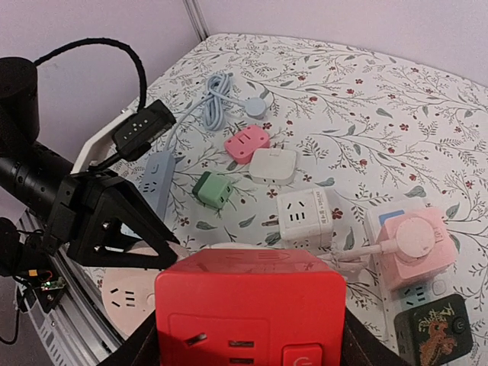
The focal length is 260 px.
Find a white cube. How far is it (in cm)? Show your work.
Pixel: (302, 216)
Edge pixels: (278, 221), (332, 216)
Size in pixels = √((332 - 278)² + (221 - 216)²) = 54 px
Physical size ≈ 5.8 cm
Distance = focal length × physical size / size in pixels = 260 × 5.8 / 54 = 27.9 cm
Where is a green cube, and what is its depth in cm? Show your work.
Pixel: (213, 190)
Edge pixels: (204, 205), (220, 174)
Size in pixels = √((220 - 204)² + (205 - 174)²) = 35 px
Physical size ≈ 4.9 cm
Distance = focal length × physical size / size in pixels = 260 × 4.9 / 35 = 36.4 cm
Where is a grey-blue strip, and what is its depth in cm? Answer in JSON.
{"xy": [156, 184], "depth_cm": 38.8}
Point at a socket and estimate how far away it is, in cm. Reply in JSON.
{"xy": [126, 300], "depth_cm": 19.6}
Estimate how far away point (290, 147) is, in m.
0.40
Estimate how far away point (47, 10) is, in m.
0.37
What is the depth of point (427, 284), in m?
0.22
